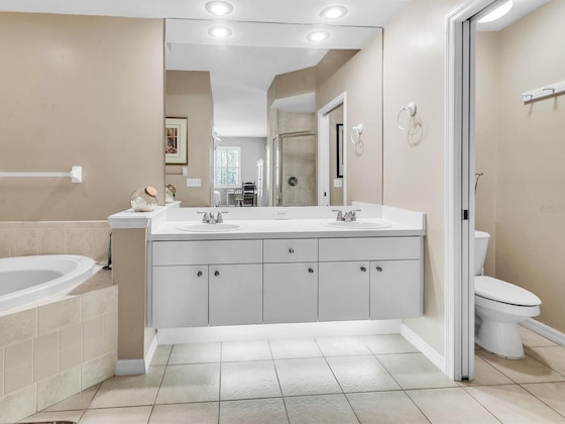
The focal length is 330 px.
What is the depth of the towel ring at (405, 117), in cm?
211.3
